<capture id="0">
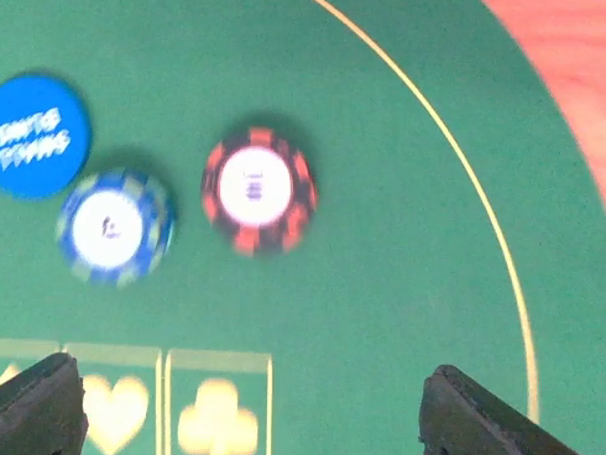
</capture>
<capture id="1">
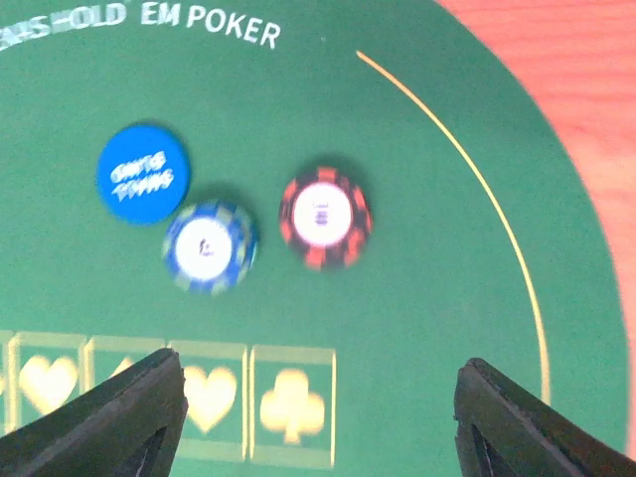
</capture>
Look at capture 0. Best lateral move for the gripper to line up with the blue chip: left.
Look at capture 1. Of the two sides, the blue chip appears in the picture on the left.
